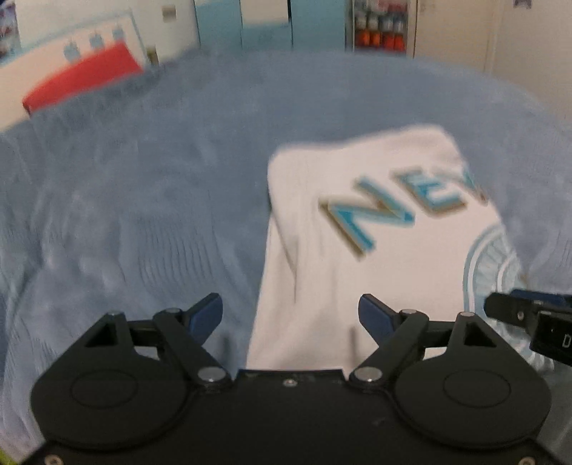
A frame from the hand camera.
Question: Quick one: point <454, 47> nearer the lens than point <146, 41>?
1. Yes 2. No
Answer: 2

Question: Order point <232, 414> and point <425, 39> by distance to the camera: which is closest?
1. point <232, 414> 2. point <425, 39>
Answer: 1

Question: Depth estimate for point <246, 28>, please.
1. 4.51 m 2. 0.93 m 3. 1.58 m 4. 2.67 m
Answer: 3

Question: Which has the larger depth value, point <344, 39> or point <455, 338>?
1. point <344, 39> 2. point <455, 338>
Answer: 1

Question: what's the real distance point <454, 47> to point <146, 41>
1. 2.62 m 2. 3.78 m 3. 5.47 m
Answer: 1

